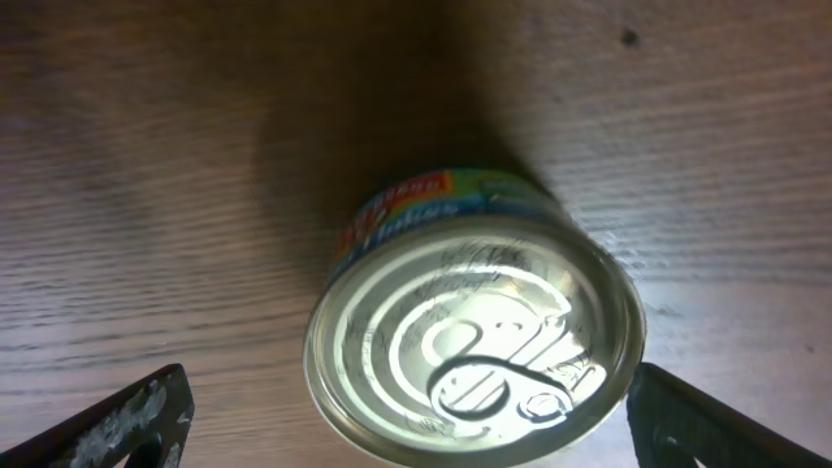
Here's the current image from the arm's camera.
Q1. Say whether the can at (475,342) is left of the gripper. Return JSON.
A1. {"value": false}

